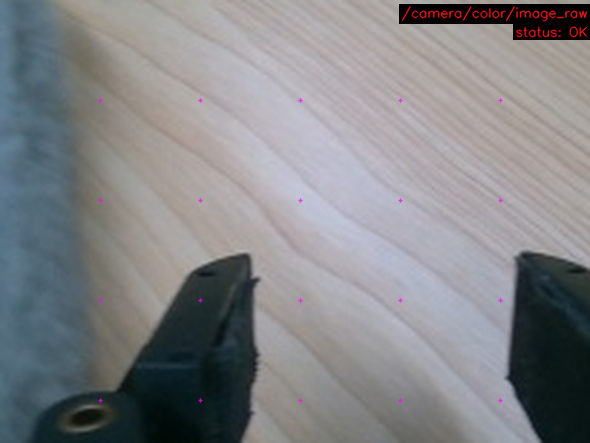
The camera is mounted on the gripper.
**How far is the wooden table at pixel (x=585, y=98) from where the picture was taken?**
About 162 millimeters from the camera.

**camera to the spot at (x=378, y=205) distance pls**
148 millimeters from the camera.

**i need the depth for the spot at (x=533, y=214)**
Its depth is about 145 millimeters.

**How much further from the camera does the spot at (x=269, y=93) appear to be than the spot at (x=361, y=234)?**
Approximately 23 millimeters.

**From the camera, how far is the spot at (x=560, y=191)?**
Its depth is about 148 millimeters.

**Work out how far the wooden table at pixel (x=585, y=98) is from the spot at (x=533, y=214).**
40 millimeters

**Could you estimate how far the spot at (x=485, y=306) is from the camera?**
Somewhere near 135 millimeters.

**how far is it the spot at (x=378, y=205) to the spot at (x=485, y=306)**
About 34 millimeters.

